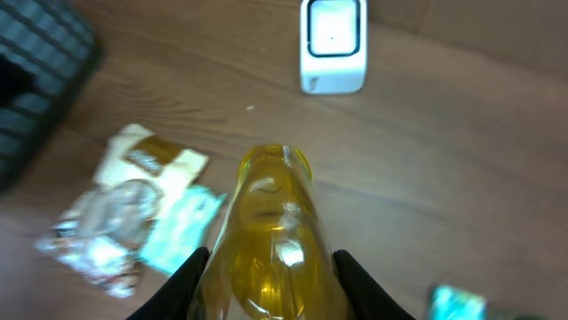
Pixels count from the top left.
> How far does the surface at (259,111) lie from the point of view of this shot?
45.0 cm.
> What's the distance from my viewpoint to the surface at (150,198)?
40.1 cm.
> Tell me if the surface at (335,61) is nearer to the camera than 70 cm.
Yes.
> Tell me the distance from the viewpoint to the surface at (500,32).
43.6 cm.
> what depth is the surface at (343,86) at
41.5 cm.
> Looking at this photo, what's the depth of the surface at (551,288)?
34.1 cm.
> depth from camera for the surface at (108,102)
48.8 cm.
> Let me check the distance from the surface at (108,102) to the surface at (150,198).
20.7 cm.
